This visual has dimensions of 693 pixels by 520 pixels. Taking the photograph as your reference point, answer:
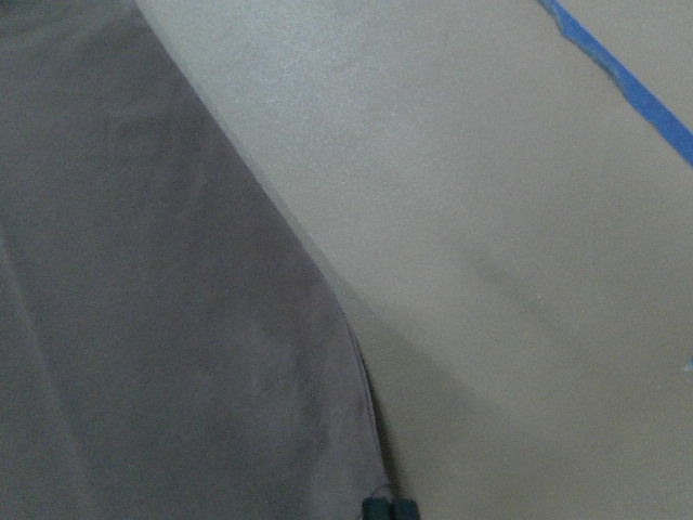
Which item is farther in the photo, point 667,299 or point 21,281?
point 21,281

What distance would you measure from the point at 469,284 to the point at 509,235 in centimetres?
2.7

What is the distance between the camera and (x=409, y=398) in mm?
202

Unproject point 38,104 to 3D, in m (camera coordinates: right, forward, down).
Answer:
(-0.163, 0.263, -0.081)

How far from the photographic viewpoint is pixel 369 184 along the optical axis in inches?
8.90

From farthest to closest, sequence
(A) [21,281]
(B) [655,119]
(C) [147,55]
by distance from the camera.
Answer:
(C) [147,55]
(A) [21,281]
(B) [655,119]

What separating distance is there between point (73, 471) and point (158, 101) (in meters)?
0.176

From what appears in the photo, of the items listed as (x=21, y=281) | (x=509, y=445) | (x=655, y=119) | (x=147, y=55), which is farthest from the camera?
(x=147, y=55)

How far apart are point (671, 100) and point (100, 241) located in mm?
265

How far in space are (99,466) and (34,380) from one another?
0.051m

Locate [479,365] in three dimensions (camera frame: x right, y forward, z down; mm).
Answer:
(53, 201, 43)

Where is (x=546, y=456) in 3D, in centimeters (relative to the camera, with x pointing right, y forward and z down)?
(7.5, 19.0, 7.5)

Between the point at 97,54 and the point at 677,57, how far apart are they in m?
0.281

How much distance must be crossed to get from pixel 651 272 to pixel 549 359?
0.176 feet

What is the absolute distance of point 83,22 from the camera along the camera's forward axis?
0.271 m

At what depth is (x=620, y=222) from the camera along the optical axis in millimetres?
206

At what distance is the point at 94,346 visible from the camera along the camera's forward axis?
0.227 m

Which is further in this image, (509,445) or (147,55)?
(147,55)

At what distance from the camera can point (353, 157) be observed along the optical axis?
0.230 meters

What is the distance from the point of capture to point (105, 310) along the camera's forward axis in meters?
0.230

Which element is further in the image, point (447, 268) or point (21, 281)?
point (21, 281)

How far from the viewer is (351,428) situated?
0.203 meters

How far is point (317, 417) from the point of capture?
8.10 inches
